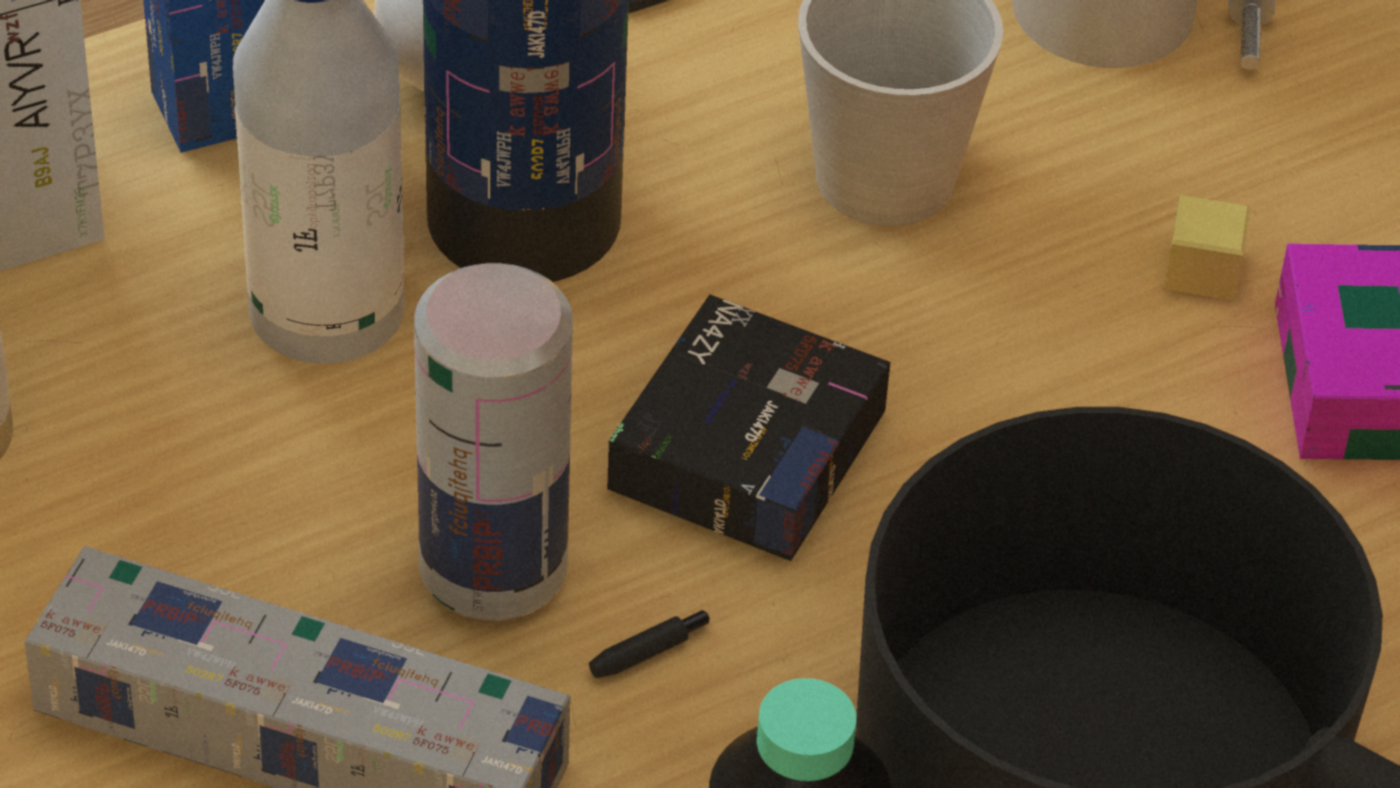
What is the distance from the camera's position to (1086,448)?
1.359 metres

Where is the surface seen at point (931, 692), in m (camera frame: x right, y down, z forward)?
(0.081, 0.104, 1.377)

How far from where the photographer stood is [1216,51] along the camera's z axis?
5.309 feet

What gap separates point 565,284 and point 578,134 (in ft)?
0.245

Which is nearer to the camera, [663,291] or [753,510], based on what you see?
[753,510]

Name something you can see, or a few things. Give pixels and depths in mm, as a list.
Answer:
- cup (890, 130): 1492 mm

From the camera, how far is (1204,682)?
1.385 metres

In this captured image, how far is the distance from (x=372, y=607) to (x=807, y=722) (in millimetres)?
241

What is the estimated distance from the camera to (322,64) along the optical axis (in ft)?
4.528

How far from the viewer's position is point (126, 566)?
4.451ft

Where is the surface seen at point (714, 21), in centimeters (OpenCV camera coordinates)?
(0.6, -15.3, 161.9)

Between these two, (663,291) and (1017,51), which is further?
(1017,51)

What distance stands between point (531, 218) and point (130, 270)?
15.8cm

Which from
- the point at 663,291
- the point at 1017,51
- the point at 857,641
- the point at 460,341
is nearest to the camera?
the point at 460,341

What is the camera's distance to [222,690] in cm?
132.1

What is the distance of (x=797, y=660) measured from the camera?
4.560 feet

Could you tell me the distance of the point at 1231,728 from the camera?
1.372m

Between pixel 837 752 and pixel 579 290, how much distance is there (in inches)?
13.76
